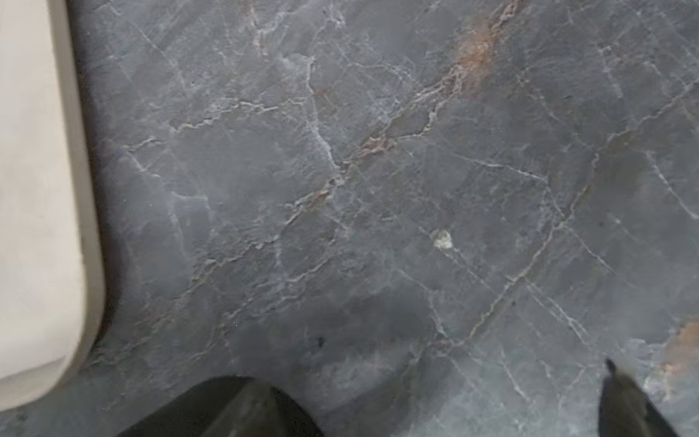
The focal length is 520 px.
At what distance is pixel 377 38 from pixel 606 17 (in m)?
0.075

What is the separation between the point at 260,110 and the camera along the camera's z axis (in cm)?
19.8

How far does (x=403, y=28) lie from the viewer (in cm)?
17.0

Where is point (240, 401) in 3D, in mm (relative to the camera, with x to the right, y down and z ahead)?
(-16, 26, 95)

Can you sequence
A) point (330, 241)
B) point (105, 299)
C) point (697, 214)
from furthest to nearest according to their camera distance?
1. point (105, 299)
2. point (330, 241)
3. point (697, 214)

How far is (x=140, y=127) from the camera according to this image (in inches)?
8.84

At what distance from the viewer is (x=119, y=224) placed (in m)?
0.231

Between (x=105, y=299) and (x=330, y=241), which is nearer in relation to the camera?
(x=330, y=241)

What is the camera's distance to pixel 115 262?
232 millimetres

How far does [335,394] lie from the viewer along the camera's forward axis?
0.189 m

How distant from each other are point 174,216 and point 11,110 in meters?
0.100

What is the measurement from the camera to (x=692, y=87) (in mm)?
131

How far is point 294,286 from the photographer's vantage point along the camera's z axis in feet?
0.638

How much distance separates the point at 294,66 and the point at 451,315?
98 mm

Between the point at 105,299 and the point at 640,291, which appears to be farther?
the point at 105,299

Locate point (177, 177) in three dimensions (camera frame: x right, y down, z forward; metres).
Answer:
(-0.064, -0.017, 0.216)

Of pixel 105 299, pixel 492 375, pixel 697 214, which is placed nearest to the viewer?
pixel 697 214

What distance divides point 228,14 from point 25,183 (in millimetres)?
116

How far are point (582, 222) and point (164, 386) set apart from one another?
0.163m

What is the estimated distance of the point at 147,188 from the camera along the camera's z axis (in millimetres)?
224

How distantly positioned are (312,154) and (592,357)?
0.355 ft

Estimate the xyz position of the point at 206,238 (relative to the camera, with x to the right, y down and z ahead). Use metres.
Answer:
(-0.051, 0.005, 0.211)

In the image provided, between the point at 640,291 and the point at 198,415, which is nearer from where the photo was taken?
the point at 640,291
